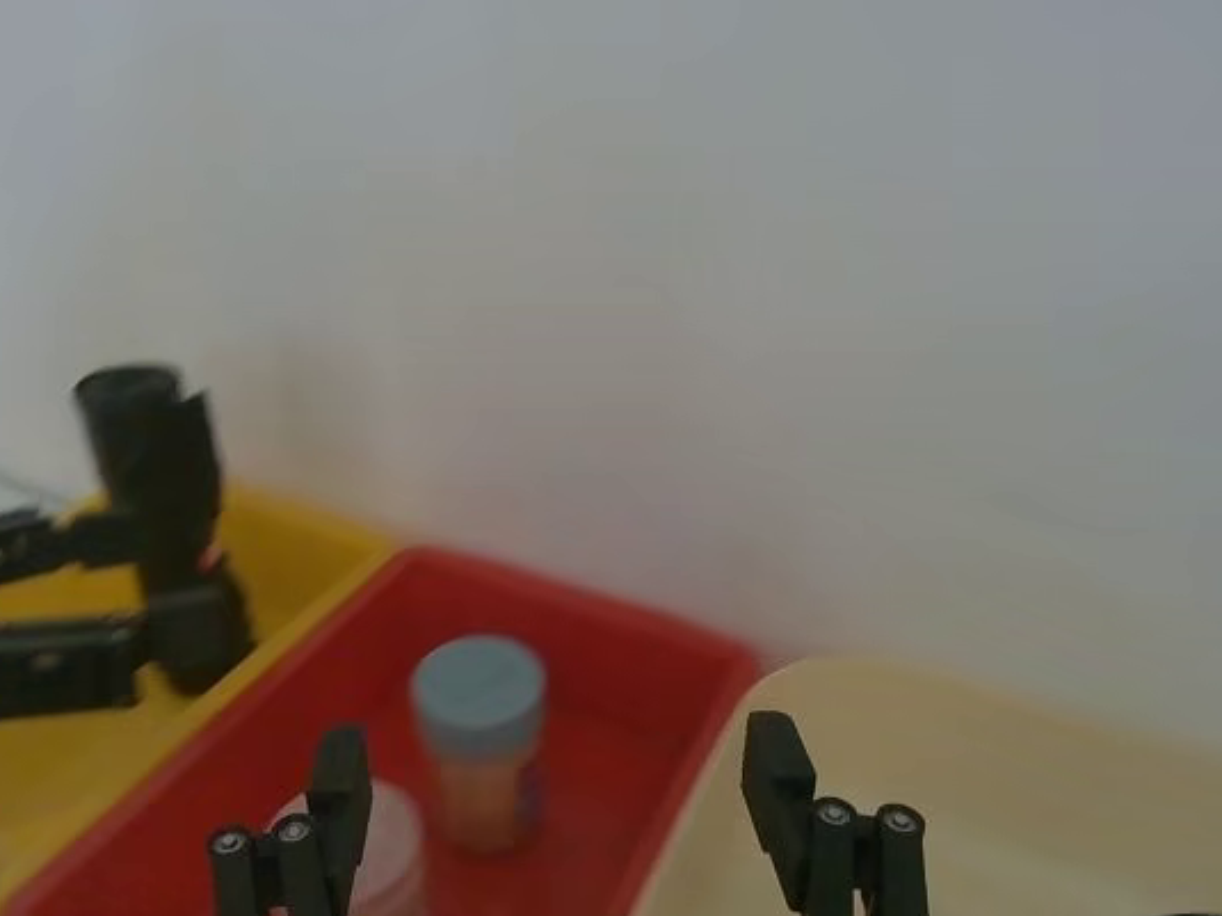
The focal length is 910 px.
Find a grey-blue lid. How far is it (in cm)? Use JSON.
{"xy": [476, 686], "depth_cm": 34.4}
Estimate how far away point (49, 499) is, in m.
0.62
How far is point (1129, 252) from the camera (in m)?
0.26
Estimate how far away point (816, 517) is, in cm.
35.4
